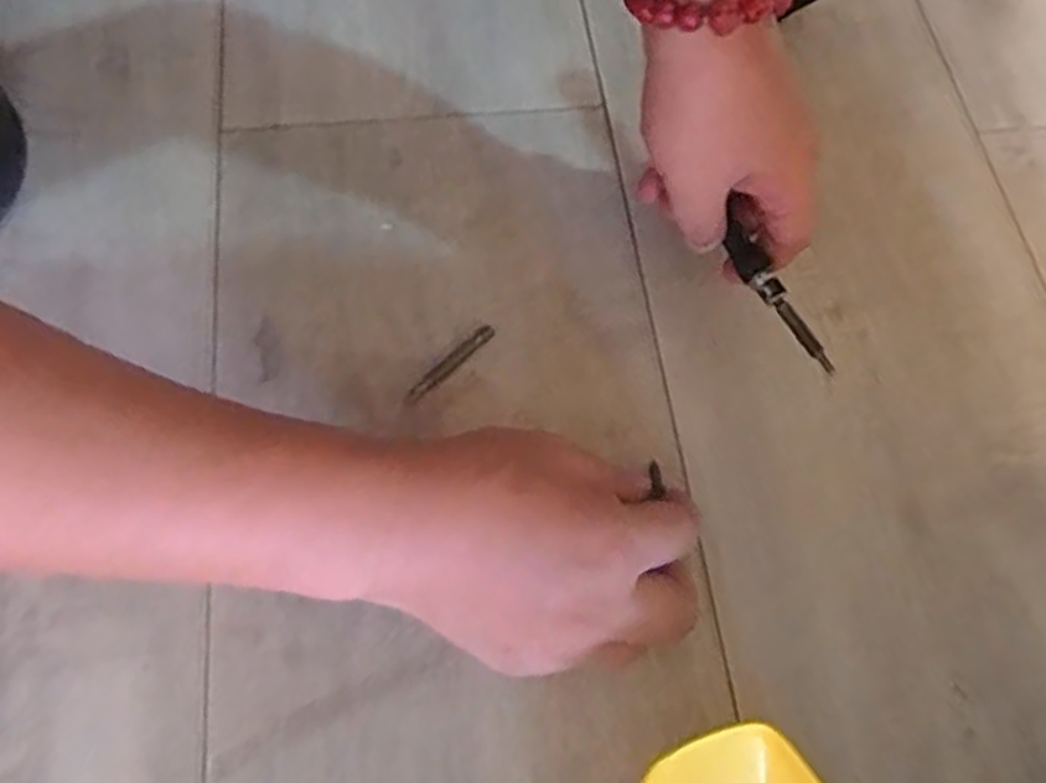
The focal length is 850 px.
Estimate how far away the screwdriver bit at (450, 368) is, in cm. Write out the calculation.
Opposite edges: (406, 402), (492, 326)
Real span ≈ 5.2 cm
Span in pixels = √((492 − 406)² + (402 − 326)²) = 115 px
Distance from the camera = focal length × real span ÷ span in pixels = 850 × 5.2 ÷ 115 = 38.4 cm
